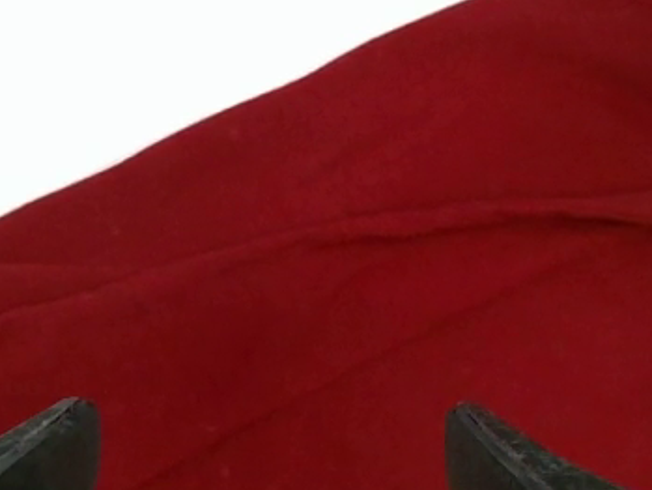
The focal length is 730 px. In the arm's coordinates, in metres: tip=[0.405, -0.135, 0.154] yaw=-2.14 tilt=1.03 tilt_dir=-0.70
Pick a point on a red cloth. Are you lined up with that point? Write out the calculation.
Red cloth: pixel (447, 249)
Where the gripper would land if lowered straight down: (212, 417)
Error right in the picture ≈ 0.099 m
Error up in the picture ≈ 0.070 m
Picture right, in the arm's axes = (cos(yaw), sin(yaw)) = (cos(-2.14), sin(-2.14)) = (-0.539, -0.842)
Picture up, in the arm's axes = (-sin(yaw), cos(yaw)) = (0.842, -0.539)
Move = error right × picture right + error up × picture up = 0.099 × (-0.539, -0.842) + 0.070 × (0.842, -0.539) = (0.006, -0.121) m
Goal = tip + move = (0.405, -0.135) + (0.006, -0.121) = (0.411, -0.256) m
Length of the move = √(0.006² + (-0.121)²) = 0.121 m
Lined up (within 0.02 m)? 0.121 ≥ 0.02, so no
